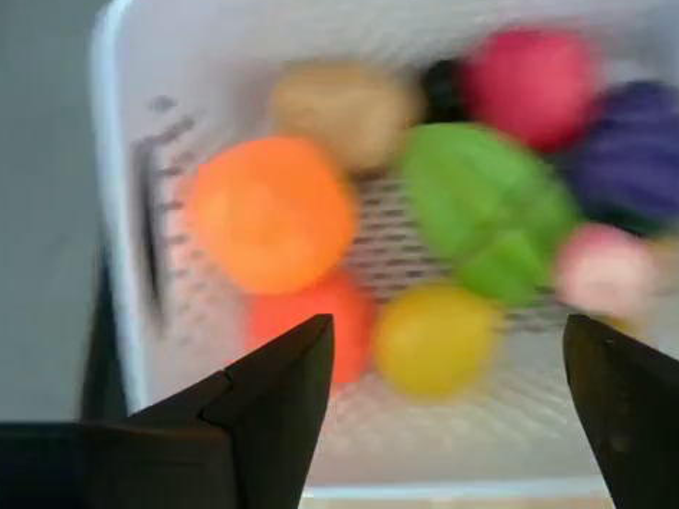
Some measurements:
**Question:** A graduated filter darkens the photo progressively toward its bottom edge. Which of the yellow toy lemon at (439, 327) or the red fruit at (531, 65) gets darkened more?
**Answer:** The yellow toy lemon

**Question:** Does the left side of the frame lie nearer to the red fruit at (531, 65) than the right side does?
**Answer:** No

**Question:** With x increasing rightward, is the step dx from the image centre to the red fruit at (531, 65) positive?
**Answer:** Yes

